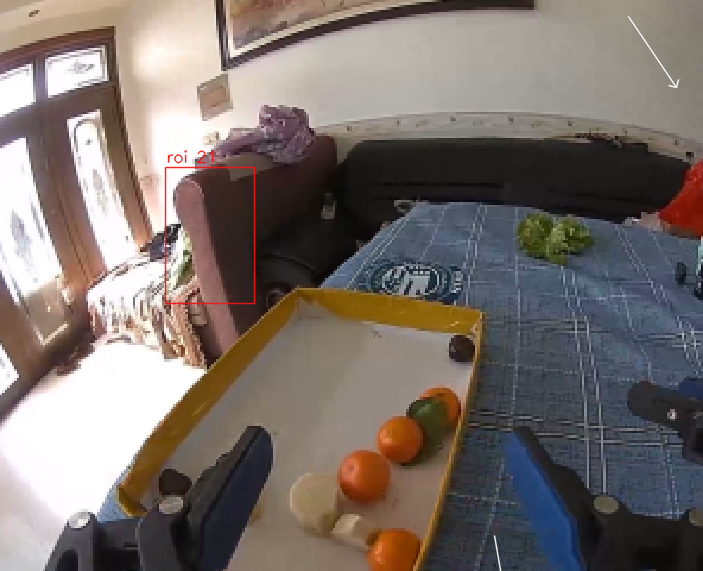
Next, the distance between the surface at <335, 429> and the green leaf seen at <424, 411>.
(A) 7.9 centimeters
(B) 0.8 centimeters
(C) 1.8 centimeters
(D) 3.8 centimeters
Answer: (A)
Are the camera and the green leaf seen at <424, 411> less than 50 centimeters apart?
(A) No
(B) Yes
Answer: (B)
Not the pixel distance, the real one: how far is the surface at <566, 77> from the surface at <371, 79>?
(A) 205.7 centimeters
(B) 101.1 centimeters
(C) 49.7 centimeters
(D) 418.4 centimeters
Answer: (B)
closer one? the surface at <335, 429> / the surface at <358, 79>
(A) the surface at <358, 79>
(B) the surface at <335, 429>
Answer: (B)
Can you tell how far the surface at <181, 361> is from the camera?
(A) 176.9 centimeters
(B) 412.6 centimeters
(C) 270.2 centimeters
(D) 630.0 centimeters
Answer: (A)
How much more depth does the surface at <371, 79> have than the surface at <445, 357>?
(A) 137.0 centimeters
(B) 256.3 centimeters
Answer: (A)
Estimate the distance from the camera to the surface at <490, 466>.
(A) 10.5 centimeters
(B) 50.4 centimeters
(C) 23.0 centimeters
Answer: (C)
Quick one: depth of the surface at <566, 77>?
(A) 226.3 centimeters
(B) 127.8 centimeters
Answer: (B)
